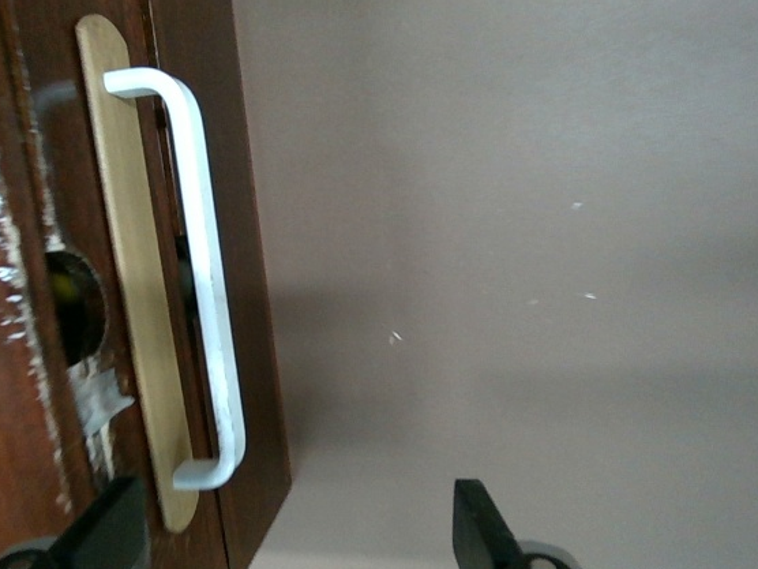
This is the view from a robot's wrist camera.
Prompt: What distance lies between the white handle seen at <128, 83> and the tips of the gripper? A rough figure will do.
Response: The white handle seen at <128, 83> is 6 inches away.

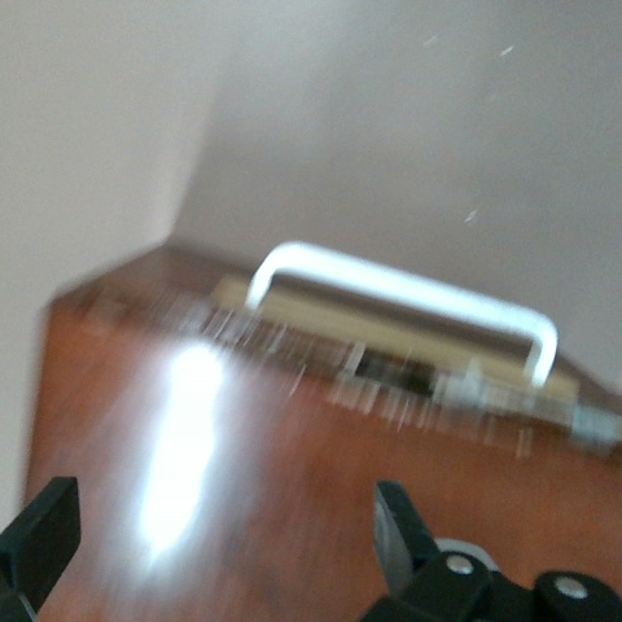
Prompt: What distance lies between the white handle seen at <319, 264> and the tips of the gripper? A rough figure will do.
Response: The white handle seen at <319, 264> is 6 inches away.

